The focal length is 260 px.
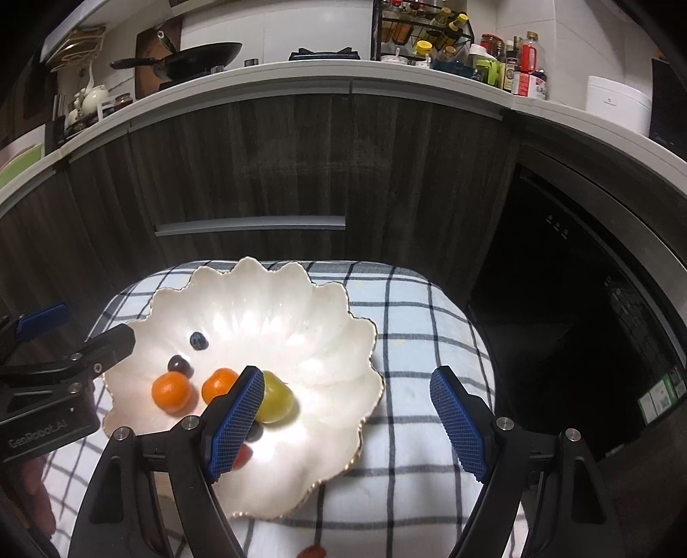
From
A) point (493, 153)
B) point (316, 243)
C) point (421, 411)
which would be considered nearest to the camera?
point (421, 411)

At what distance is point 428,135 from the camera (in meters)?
0.493

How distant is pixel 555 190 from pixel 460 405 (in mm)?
517

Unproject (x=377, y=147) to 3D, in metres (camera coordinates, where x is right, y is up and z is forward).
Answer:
(0.068, 0.330, 0.521)

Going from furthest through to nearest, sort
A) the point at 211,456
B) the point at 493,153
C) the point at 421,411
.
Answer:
the point at 493,153
the point at 421,411
the point at 211,456

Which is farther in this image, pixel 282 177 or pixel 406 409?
pixel 282 177

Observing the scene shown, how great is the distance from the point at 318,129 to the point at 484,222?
48.9 centimetres

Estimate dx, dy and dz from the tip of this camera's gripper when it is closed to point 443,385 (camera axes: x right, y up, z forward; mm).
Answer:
(39, -1, -29)

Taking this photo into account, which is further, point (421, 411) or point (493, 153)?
point (493, 153)

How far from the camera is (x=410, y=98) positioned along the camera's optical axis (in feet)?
1.427

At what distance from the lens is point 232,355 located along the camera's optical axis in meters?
0.286

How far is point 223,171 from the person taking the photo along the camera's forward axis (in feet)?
1.784

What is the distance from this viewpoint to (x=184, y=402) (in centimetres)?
21.5

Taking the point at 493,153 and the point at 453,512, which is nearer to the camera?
the point at 453,512

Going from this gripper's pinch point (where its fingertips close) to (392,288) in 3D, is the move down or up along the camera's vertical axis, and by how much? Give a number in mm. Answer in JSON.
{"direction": "up", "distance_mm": 48}

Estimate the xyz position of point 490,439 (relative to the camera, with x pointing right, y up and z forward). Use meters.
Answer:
(0.045, -0.045, 0.065)

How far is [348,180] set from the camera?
1.896 ft

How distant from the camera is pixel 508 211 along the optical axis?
1.788 ft

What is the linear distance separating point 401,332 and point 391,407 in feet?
0.326

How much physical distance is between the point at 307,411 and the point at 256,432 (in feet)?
0.182

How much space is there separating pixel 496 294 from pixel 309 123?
0.625m

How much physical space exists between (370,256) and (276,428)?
0.572 m

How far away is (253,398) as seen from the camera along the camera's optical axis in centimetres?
10.2

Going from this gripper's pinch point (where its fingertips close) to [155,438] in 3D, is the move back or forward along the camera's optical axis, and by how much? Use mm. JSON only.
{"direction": "back", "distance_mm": 68}

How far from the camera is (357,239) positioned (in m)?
0.693

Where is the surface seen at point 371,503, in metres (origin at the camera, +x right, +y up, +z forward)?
(0.021, -0.180, 0.178)

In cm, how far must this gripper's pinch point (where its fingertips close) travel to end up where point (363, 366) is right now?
10.8
